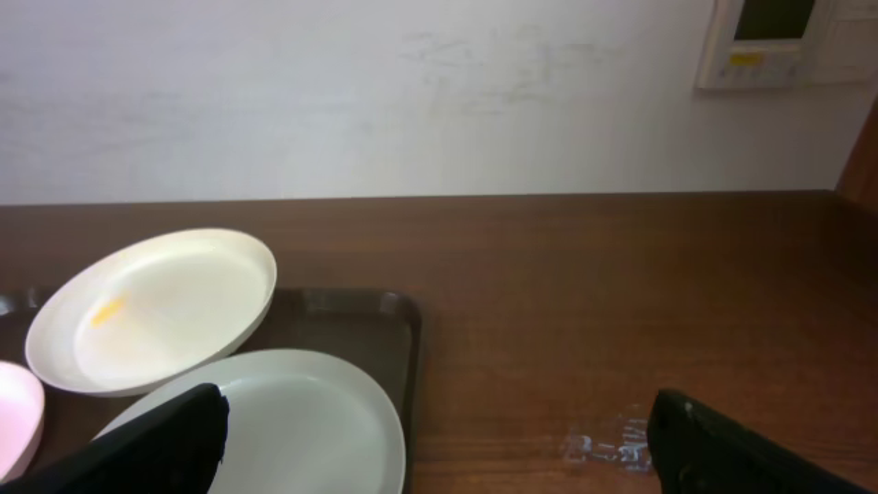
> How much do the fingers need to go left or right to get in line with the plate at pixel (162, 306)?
24.9 cm to the left
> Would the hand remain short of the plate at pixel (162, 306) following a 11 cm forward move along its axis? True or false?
true
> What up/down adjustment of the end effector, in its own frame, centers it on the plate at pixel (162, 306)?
14.6 cm down
